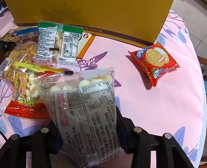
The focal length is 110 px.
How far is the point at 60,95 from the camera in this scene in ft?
0.262

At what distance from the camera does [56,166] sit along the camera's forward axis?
0.301ft

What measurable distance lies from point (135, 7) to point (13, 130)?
239 millimetres

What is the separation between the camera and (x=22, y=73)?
11.0cm

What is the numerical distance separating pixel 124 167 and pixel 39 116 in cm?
12.0

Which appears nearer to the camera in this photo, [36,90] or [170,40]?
[36,90]

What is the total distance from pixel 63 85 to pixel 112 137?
6.2 cm

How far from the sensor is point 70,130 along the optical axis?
74 millimetres

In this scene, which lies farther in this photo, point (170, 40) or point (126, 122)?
point (170, 40)

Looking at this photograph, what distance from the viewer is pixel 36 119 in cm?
11.3

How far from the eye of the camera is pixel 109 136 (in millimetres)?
82

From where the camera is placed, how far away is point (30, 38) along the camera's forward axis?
0.453 ft

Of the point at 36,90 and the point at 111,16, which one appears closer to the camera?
the point at 36,90

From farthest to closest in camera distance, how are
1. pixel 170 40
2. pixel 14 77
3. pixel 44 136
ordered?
1. pixel 170 40
2. pixel 14 77
3. pixel 44 136

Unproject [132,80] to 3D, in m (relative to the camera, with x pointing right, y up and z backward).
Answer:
(0.041, 0.005, -0.149)

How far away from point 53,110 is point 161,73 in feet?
0.468

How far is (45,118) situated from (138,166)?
0.112m

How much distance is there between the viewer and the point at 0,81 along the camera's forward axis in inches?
4.95

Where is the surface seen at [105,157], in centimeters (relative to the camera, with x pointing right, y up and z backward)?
(0.4, -6.8, -8.2)

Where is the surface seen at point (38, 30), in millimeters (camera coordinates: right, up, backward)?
(-102, 86, -131)

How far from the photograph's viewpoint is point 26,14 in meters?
0.146

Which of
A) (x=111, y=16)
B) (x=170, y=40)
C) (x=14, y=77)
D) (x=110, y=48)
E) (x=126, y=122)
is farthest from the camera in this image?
(x=170, y=40)

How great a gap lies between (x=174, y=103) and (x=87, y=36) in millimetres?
181
